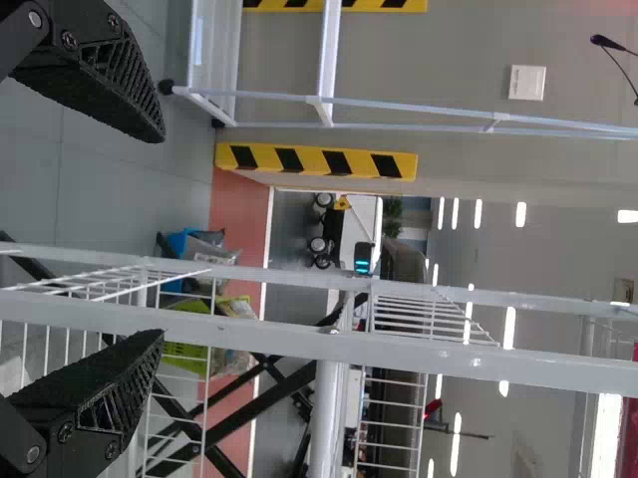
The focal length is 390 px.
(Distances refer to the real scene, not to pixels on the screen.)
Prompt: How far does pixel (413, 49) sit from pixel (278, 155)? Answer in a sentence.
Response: The real-world distance between pixel (278, 155) and pixel (413, 49) is approximately 64 centimeters.

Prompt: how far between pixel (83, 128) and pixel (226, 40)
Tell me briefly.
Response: The 3D distance between pixel (83, 128) and pixel (226, 40) comes to 72 centimeters.

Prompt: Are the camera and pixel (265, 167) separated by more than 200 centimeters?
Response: no

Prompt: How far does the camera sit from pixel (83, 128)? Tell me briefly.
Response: The distance from the camera to pixel (83, 128) is 90 centimeters.

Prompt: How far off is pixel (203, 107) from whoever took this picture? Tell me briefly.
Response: In camera coordinates, pixel (203, 107) has a depth of 128 centimeters.

